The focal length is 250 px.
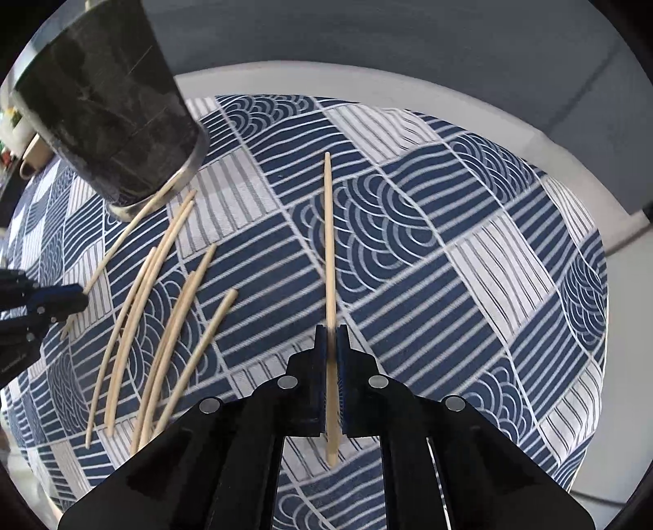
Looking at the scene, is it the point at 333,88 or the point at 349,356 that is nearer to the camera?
the point at 349,356

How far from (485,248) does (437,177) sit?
2.39 inches

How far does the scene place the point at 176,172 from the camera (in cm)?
15.4

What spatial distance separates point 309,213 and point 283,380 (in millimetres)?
103

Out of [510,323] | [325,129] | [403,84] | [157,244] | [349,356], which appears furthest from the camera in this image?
[403,84]

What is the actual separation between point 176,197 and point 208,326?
0.342 feet

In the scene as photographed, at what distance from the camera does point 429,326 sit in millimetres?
129

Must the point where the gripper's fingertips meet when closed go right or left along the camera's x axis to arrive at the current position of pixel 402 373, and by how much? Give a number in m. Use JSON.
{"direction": "right", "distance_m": 0.039}

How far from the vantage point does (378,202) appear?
154mm

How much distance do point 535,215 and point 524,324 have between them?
0.313 feet

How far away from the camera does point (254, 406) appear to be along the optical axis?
66 mm

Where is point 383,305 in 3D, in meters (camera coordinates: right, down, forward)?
(0.031, 0.018, 0.133)

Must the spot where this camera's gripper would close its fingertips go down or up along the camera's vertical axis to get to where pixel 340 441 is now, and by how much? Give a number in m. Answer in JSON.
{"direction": "down", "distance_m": 0.052}

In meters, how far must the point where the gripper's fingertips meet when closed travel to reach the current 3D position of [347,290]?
0.029

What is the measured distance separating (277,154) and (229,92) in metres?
0.133

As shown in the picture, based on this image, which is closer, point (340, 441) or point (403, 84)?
point (340, 441)

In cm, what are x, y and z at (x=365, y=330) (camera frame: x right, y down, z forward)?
(2.0, 3.1, 12.9)

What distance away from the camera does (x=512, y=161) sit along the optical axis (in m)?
0.167

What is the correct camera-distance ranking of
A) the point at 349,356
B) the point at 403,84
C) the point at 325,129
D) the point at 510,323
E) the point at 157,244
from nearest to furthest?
the point at 349,356, the point at 510,323, the point at 157,244, the point at 325,129, the point at 403,84

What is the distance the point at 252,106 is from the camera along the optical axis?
0.617 ft

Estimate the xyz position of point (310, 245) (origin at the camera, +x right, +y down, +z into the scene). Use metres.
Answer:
(-0.009, -0.015, 0.145)

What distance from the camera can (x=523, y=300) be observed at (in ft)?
0.429

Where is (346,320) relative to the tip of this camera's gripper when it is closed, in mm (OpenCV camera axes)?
(10, -11, 2)

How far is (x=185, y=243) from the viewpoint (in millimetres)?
147

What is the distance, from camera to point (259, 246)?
146 millimetres
